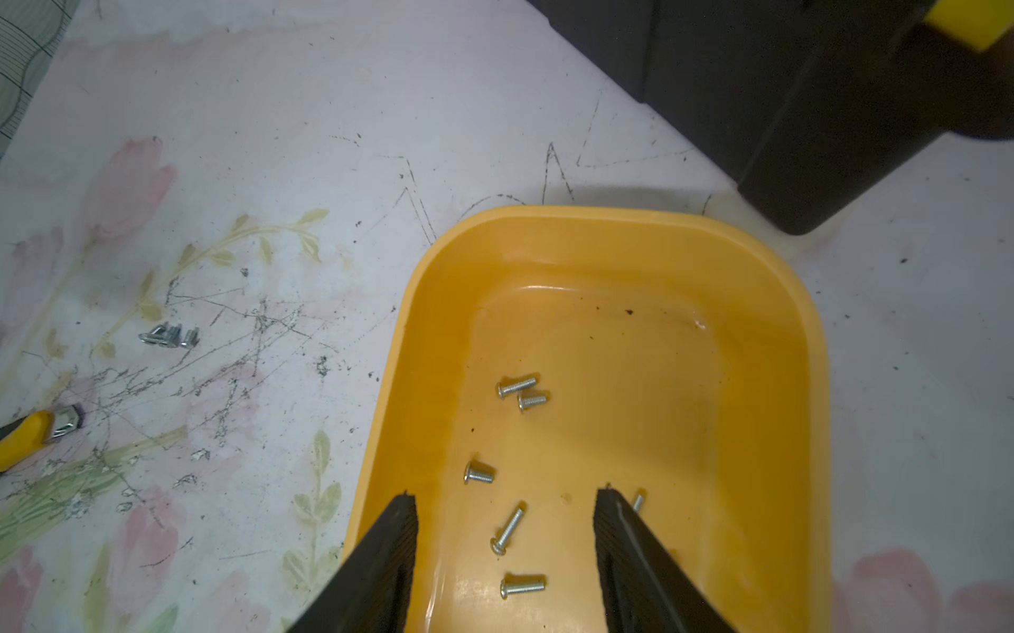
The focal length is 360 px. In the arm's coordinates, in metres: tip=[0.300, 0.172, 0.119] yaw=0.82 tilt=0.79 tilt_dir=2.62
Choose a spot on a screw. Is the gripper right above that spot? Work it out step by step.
Screw: at (498, 544)
Where the gripper would land: (546, 470)
Gap right in the image ~ -0.027 m
Gap up in the image ~ -0.034 m
Image right, in the arm's axes = (cos(yaw), sin(yaw)) = (cos(0.82), sin(0.82)) = (0.682, 0.731)
Image up, in the arm's axes = (-sin(yaw), cos(yaw)) = (-0.731, 0.682)
Move = gap right * image right + gap up * image up = -0.027 * (0.682, 0.731) + (-0.034) * (-0.731, 0.682) = (0.006, -0.043) m
New position = tip + move = (0.300, 0.172) + (0.006, -0.043) = (0.306, 0.129) m
Distance to move = sqrt(0.006**2 + (-0.043)**2) = 0.043 m
Lined up (within 0.02 m)? 0.043 >= 0.02, so no
